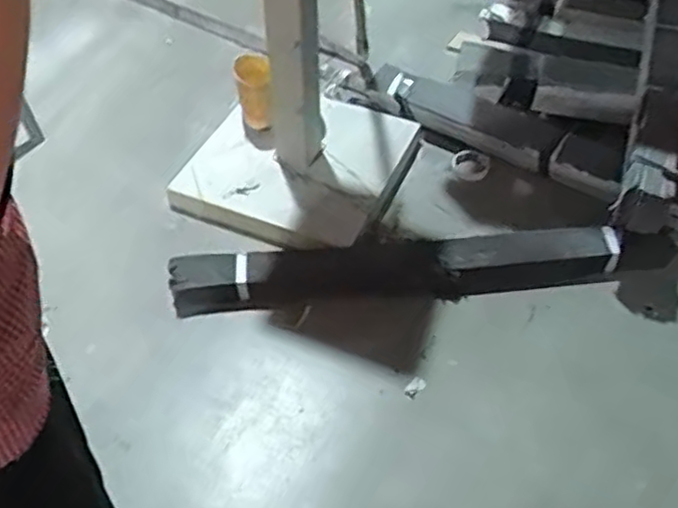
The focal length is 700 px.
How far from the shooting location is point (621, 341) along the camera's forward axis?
1270 millimetres

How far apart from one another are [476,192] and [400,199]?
175 mm

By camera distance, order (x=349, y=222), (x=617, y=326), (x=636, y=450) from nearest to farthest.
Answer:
(x=636, y=450)
(x=617, y=326)
(x=349, y=222)

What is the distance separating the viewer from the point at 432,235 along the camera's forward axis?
4.776 feet

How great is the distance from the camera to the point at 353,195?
1469mm

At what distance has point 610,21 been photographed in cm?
168.6

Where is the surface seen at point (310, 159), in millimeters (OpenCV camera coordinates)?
(-62, -205, 1513)

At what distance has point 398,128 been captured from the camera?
1.62 meters

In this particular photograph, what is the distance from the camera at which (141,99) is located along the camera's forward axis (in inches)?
69.94

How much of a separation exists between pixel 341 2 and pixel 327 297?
0.74 meters

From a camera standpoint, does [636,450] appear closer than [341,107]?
Yes

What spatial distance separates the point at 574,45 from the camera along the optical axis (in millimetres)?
1657

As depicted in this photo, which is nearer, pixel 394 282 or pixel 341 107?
pixel 394 282

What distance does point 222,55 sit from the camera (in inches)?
70.94

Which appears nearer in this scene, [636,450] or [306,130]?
[636,450]

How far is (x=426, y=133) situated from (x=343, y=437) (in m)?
0.74

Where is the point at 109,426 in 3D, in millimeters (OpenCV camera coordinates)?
(-422, 318, 1277)

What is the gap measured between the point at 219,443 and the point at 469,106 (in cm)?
89.4

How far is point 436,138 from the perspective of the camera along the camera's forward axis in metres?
1.59

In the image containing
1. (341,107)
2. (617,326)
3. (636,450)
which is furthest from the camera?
(341,107)

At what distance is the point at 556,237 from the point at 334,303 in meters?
0.45

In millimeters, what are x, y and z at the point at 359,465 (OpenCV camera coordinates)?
(34, 355, 1166)

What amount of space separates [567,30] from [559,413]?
1.02m
